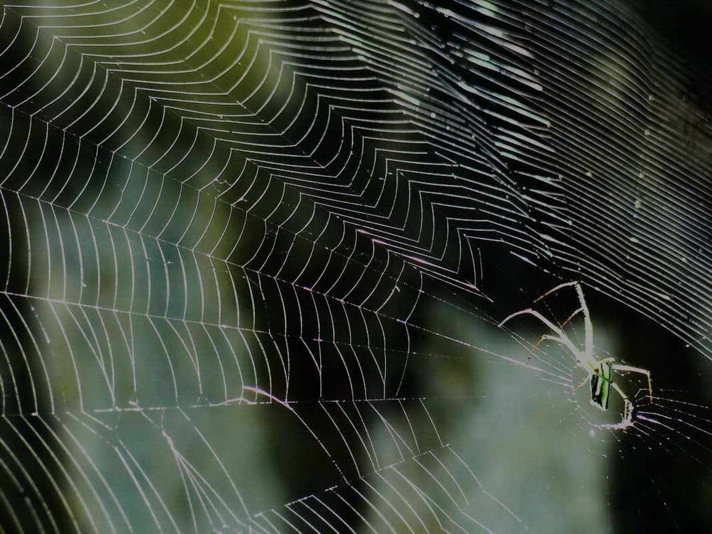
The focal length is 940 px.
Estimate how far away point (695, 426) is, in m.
0.127
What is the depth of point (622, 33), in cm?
10.3
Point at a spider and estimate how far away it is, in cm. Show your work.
Location: (586, 356)
Edges: (538, 298), (632, 414)
Size in the image = √((632 - 538)² + (414 - 298)²) = 149 px
Real size ≈ 2.0 cm
Depth = focal length × real size / size in the image = 940 × 2.0 / 149 = 12.6 cm
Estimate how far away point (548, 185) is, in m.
0.114
